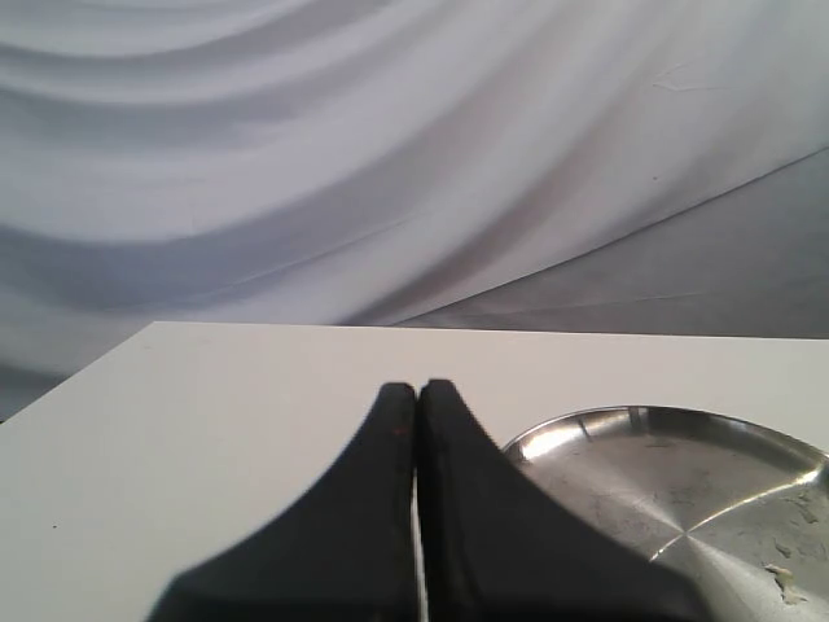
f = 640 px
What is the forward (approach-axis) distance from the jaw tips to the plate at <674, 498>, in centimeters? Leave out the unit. 25.5
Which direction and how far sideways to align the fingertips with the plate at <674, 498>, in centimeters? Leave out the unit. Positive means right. 17.5
